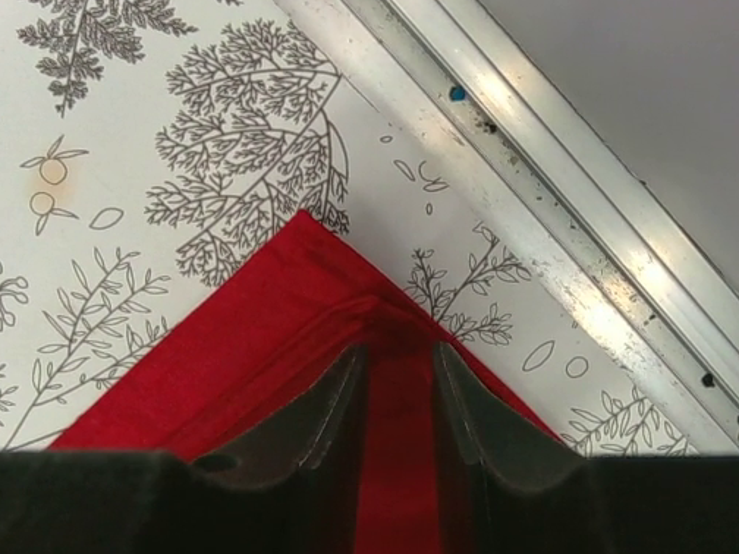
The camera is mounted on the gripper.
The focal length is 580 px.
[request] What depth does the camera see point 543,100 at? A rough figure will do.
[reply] 15 centimeters.
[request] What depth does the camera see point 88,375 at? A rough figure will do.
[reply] 16 centimeters.
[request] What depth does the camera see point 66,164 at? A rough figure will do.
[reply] 15 centimeters.
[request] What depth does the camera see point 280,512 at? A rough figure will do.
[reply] 5 centimeters.
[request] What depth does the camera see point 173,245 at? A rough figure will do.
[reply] 15 centimeters.
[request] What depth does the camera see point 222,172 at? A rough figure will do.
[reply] 15 centimeters.
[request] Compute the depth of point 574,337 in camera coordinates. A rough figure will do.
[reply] Close to 16 centimeters.
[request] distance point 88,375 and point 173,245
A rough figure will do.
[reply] ~4 centimeters
